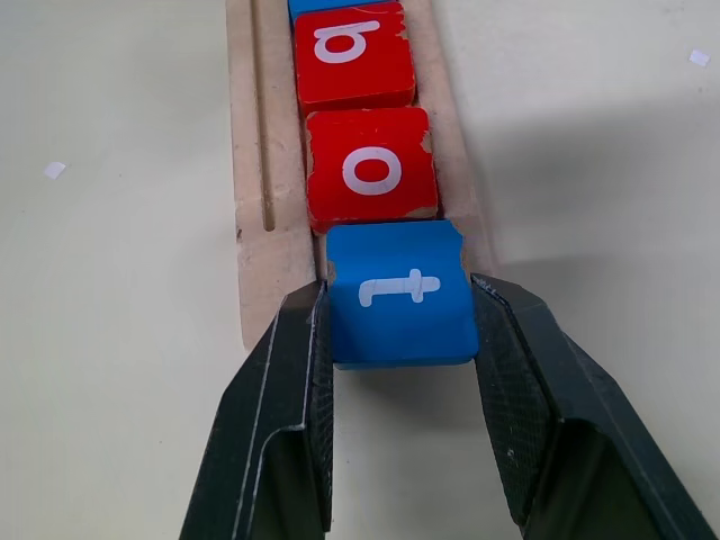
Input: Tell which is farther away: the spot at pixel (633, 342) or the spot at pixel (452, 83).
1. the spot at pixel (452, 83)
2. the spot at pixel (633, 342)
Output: 1
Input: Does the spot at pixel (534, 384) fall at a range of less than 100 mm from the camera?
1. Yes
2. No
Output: 1
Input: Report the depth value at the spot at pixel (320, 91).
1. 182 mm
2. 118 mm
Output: 2
